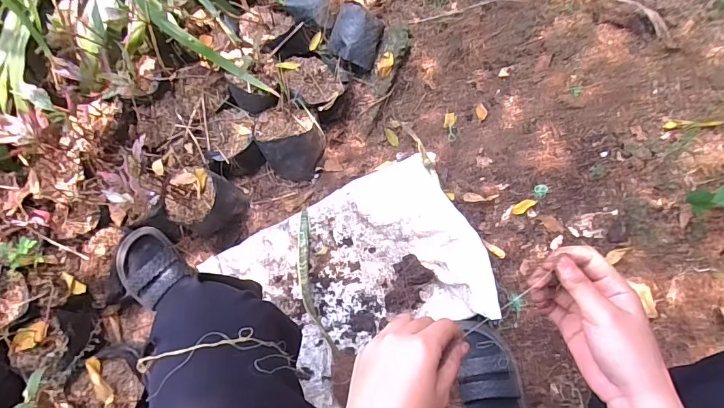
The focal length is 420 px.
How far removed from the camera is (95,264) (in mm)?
724

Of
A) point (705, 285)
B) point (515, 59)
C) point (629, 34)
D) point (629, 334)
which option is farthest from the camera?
point (515, 59)

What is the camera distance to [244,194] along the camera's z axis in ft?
2.70

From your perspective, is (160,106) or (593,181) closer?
(593,181)

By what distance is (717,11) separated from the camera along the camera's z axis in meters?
0.67

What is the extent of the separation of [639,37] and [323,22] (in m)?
0.55

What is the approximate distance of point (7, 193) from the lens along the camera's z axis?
0.73 m

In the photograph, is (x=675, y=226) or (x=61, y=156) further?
(x=61, y=156)

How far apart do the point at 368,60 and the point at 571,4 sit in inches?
14.44

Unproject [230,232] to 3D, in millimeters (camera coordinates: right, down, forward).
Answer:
(-253, 55, 803)

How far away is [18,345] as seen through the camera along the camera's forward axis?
65.3 centimetres

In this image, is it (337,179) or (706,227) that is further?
(337,179)

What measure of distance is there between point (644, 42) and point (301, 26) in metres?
0.58

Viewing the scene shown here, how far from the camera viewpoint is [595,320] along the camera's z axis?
31.2cm

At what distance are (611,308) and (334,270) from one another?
55.7 cm

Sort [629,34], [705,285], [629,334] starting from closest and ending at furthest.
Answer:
[629,334]
[705,285]
[629,34]

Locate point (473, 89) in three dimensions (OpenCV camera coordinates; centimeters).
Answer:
(21.4, -22.1, 81.3)

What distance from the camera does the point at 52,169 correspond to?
0.78m

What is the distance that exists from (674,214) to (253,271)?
0.70 metres

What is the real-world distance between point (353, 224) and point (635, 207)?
1.559 feet

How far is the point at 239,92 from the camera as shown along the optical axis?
31.25 inches

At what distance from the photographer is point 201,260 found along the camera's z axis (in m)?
0.81

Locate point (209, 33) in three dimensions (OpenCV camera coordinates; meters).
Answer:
(-0.299, -0.332, 0.823)
